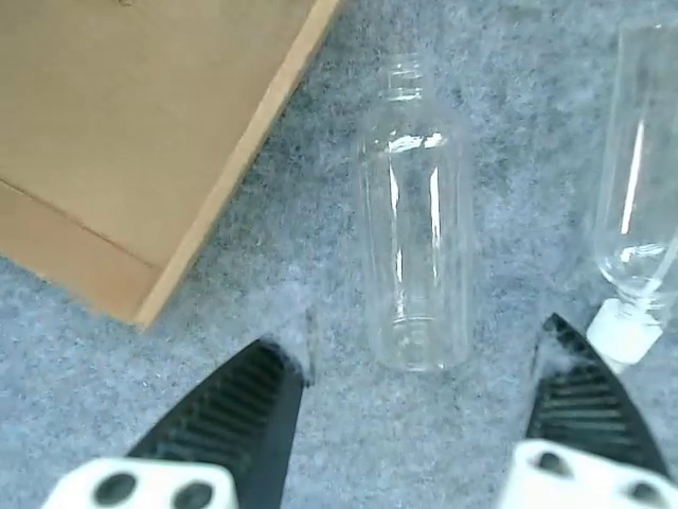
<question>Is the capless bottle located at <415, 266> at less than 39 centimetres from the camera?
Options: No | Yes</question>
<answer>Yes</answer>
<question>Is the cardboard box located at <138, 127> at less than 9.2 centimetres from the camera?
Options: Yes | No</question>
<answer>No</answer>
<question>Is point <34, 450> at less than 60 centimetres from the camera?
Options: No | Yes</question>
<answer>Yes</answer>
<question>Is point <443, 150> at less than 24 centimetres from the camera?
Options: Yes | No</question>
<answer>Yes</answer>
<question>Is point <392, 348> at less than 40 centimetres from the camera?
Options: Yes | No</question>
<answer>Yes</answer>
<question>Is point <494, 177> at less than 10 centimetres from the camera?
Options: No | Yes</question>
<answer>No</answer>
